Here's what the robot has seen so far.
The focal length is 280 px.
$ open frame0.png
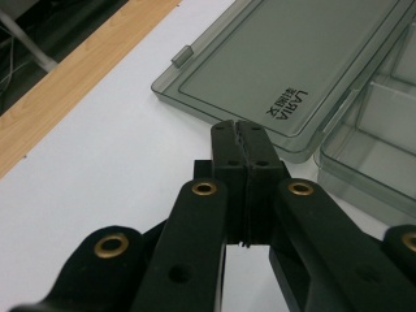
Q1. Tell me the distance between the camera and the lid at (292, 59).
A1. Estimated at 210 mm.

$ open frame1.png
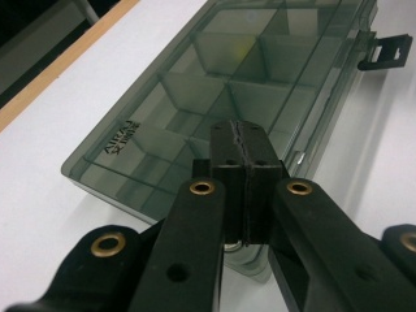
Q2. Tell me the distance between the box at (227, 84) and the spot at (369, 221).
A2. 115 mm

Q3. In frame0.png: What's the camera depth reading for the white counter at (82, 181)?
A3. I'd estimate 211 mm.

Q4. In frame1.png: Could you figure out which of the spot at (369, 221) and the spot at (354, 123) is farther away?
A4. The spot at (354, 123).

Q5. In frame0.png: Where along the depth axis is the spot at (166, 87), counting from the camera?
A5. 223 mm.

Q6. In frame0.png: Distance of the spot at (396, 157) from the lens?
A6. Somewhere near 160 mm.

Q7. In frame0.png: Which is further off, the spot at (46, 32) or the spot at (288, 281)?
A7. I think the spot at (46, 32).

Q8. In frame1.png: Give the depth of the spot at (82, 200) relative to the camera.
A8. Its depth is about 222 mm.

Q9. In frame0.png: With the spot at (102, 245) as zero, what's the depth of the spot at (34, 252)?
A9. Around 130 mm deeper.

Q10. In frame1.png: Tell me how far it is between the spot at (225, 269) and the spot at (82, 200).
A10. My estimate is 130 mm.

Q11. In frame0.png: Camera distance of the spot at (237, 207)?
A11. 89 mm from the camera.

